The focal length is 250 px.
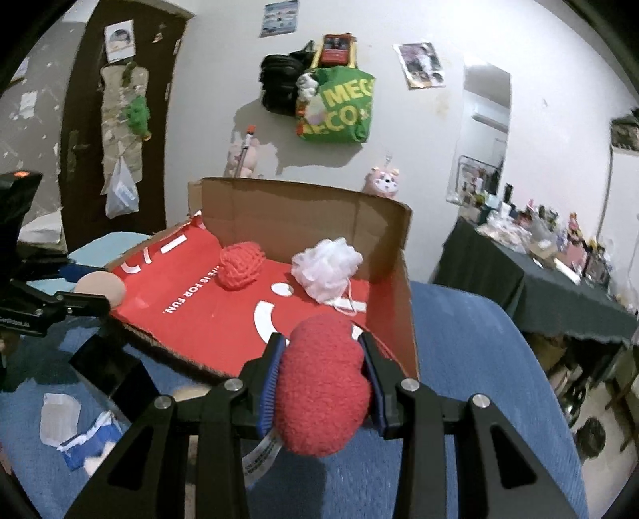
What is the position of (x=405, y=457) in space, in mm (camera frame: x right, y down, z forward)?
(23, 49, 51)

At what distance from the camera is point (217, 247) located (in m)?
0.417

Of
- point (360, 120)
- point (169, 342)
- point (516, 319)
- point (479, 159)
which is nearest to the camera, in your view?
point (169, 342)

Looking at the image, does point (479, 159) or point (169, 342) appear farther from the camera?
point (479, 159)

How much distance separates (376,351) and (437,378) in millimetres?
184

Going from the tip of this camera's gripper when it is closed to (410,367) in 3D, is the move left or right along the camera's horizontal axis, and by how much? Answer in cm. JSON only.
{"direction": "right", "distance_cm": 6.4}

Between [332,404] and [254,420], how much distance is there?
1.03 inches

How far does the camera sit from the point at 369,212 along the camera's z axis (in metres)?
0.345

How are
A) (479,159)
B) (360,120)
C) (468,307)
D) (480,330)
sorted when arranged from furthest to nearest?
(479,159)
(360,120)
(468,307)
(480,330)

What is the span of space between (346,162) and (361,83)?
41.3 cm

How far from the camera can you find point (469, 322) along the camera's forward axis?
0.328 meters

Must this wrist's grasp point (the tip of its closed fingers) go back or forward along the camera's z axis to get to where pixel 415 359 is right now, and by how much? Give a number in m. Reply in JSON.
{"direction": "forward", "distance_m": 0.027}

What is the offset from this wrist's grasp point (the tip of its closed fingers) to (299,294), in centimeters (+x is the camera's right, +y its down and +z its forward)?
(-3.0, -1.2, 21.2)

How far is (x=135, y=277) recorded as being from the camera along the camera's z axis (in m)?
0.269

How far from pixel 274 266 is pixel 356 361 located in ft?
1.063

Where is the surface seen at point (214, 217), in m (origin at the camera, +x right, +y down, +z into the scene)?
(-0.190, -0.107, 0.404)

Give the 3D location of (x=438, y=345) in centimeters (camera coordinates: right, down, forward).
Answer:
(15.1, 8.8, 27.7)

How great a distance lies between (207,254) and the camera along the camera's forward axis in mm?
391

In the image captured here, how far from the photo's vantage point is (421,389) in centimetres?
7.4

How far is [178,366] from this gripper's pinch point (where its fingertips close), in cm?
16.6

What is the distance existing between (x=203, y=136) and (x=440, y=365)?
1557mm

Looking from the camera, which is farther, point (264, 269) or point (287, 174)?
point (287, 174)

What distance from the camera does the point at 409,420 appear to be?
64 mm

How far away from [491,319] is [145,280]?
54.2 cm

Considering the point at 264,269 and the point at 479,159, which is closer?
the point at 264,269

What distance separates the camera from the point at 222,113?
3.553ft

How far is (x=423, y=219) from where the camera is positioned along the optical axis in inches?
45.59
